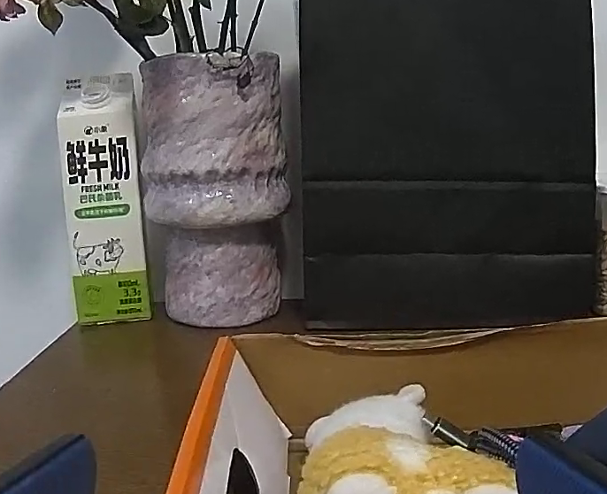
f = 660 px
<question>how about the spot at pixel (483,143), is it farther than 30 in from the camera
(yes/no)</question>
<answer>no</answer>
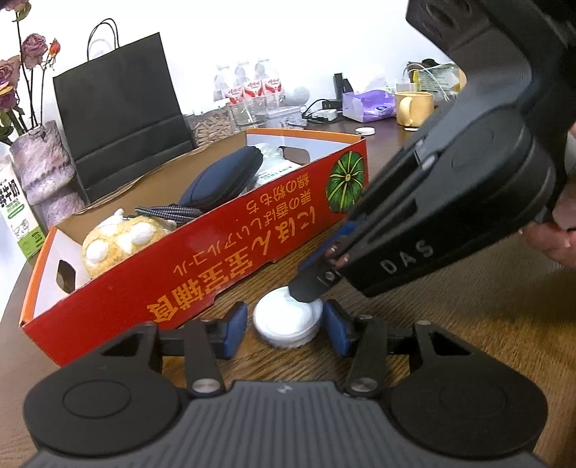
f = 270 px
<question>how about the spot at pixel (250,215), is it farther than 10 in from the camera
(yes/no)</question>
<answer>no</answer>
